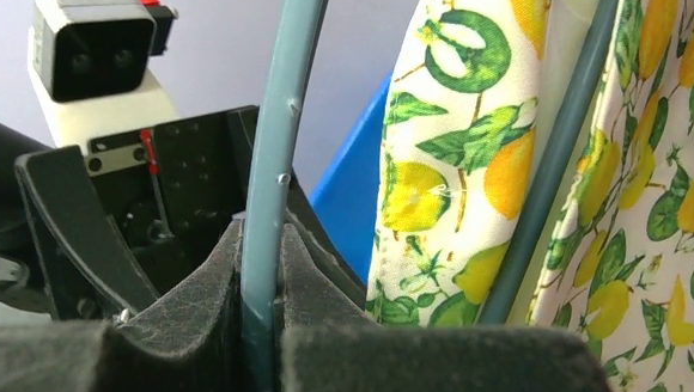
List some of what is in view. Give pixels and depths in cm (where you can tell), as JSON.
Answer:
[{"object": "hanger", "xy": [286, 117]}, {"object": "bin", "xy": [352, 189], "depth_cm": 69.2}]

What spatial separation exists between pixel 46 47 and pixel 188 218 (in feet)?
0.302

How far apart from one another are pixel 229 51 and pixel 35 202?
506mm

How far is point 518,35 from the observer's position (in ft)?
0.371

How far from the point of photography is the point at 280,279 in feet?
0.326

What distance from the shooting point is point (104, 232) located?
18.1 cm

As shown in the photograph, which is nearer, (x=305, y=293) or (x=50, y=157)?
(x=305, y=293)

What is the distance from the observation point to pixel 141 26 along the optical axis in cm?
20.4

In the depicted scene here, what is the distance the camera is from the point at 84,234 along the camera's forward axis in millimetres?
176

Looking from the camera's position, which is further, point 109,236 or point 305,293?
point 109,236

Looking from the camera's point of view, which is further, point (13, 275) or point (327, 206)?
point (327, 206)

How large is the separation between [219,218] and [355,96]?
21.24 inches

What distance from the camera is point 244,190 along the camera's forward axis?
248mm

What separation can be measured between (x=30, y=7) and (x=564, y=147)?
615 mm

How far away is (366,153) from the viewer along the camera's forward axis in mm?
686

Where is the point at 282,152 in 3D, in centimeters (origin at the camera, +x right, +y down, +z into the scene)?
(-1.1, -0.8, 9.0)

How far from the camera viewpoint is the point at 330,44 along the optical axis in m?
0.696

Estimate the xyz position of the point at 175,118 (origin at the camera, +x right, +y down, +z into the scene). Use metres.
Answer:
(-0.081, -0.036, 0.237)
